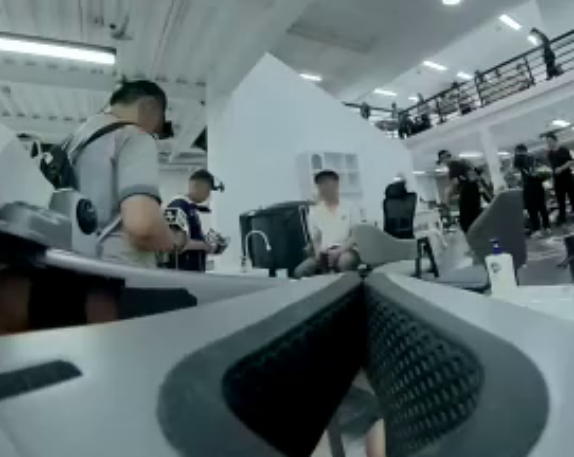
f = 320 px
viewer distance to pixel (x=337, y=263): 7 ft
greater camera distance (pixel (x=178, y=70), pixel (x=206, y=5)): pixel (x=178, y=70)
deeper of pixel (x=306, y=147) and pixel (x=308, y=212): pixel (x=306, y=147)
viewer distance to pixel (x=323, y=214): 9 ft
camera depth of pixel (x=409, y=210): 10 ft
